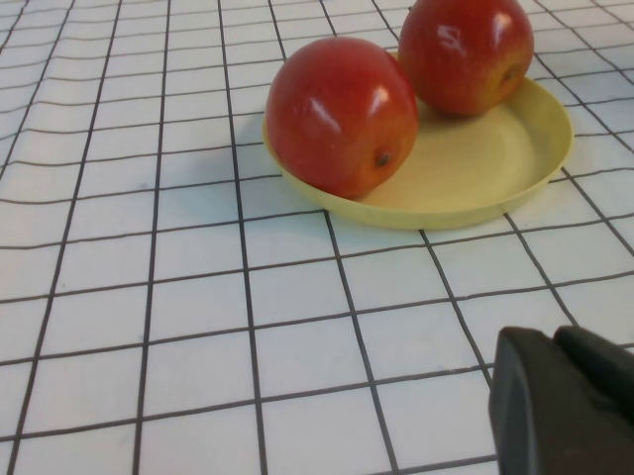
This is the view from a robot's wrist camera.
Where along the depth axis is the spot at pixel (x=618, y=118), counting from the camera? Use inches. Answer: Approx. 14.9 inches.
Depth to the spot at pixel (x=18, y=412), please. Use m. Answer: Approx. 0.242 metres.
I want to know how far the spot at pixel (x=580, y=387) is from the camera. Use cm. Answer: Approx. 8.6 centimetres.
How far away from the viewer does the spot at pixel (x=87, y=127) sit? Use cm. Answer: Approx. 40.1 centimetres.
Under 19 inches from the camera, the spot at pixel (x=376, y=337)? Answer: Yes.
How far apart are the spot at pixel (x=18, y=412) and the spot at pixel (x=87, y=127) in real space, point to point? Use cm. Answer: Approx. 21.8 centimetres.
